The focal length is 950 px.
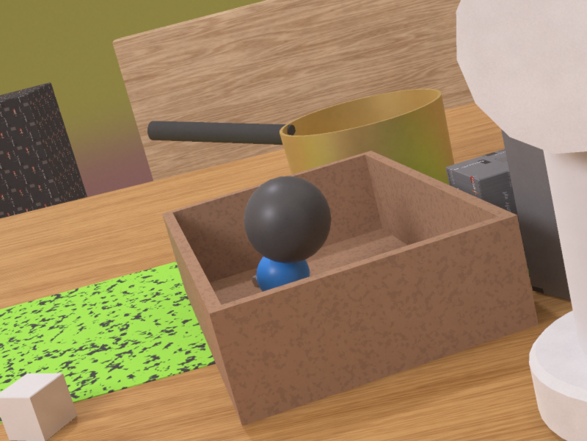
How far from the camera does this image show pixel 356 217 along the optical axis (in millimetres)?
877

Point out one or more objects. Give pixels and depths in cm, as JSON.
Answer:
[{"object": "block", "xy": [36, 407], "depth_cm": 62.4}, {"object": "ball", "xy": [287, 219], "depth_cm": 69.2}]

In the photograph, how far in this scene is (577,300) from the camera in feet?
1.545

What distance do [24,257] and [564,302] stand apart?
725 mm

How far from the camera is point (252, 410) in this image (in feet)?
1.893

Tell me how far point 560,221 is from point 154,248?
639 mm

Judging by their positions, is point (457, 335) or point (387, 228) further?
point (387, 228)

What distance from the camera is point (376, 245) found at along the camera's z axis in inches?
33.14

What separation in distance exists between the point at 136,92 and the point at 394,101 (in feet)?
3.842

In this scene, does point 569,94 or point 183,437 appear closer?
point 569,94

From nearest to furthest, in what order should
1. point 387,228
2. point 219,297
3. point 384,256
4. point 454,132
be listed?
point 384,256
point 219,297
point 387,228
point 454,132

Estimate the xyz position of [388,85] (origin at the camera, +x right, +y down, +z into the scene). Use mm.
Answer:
(210, -297, 2094)

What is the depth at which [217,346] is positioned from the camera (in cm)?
58.0

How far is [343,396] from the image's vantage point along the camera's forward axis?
0.584 m

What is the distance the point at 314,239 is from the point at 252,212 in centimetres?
5.0

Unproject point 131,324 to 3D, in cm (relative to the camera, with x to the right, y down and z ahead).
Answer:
(-13.8, 8.9, 81.1)

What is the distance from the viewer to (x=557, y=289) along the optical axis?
0.639 meters

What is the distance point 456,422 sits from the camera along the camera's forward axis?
0.519 m
